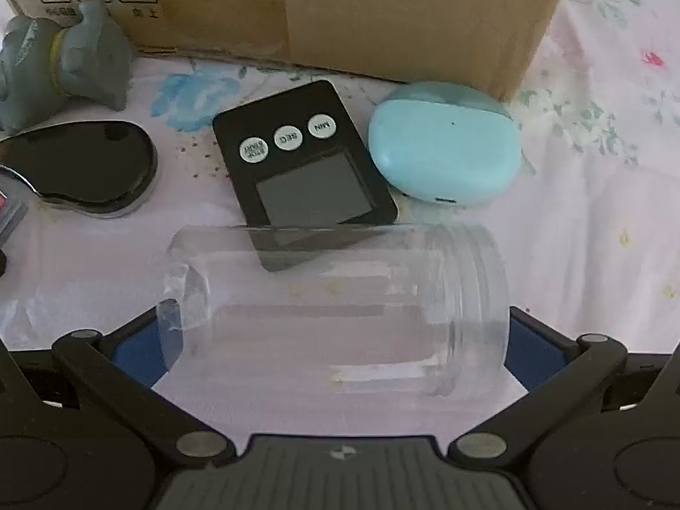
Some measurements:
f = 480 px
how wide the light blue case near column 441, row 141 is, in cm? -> around 5.8 cm
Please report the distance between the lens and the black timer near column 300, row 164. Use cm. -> around 17.3 cm
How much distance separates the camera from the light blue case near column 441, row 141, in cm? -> around 16.6 cm
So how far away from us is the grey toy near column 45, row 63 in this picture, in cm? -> around 16.3 cm
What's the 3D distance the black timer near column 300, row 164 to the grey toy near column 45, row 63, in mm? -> around 116 mm
